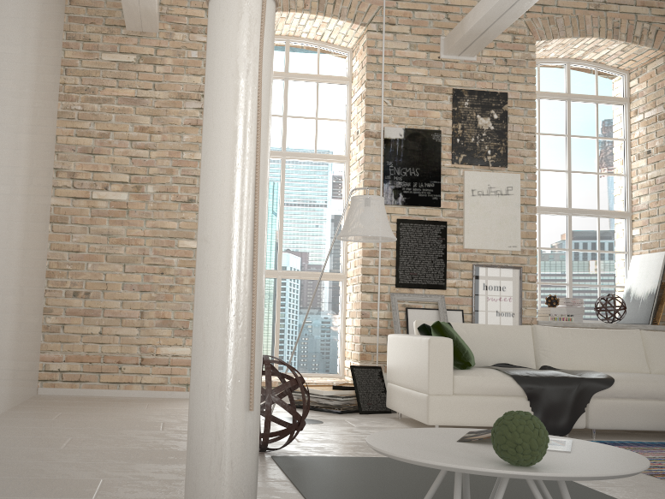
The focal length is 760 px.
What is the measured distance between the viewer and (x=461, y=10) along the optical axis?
7.94 metres

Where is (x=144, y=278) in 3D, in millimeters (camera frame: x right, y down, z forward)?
(-1767, 274, 7050)

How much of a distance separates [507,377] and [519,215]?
2.76 metres

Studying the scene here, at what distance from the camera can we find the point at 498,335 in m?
6.31

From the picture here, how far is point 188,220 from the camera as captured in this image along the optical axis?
7.18 m

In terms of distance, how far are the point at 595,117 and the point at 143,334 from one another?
5.58 meters

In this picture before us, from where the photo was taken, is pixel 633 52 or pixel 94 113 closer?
pixel 94 113

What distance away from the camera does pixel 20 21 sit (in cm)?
530

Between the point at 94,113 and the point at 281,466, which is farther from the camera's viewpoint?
the point at 94,113

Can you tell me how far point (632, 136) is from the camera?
8.86 meters

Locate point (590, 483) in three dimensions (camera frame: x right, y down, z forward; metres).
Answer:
(1.27, 1.16, 3.95)

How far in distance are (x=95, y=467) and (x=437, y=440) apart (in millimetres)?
1806

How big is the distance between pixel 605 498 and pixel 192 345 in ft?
6.97

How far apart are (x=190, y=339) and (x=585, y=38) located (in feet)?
16.9

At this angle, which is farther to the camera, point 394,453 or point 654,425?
point 654,425

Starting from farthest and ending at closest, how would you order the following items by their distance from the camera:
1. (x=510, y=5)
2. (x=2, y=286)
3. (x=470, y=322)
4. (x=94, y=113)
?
(x=470, y=322), (x=94, y=113), (x=510, y=5), (x=2, y=286)

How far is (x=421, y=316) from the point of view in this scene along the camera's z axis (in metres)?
7.52

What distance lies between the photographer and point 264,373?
4.61 metres

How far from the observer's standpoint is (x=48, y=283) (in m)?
6.88

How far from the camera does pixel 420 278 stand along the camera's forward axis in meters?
7.57

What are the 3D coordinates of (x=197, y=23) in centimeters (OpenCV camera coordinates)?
(-133, -222, 737)

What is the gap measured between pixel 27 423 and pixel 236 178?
332 centimetres

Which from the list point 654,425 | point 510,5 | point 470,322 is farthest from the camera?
point 470,322
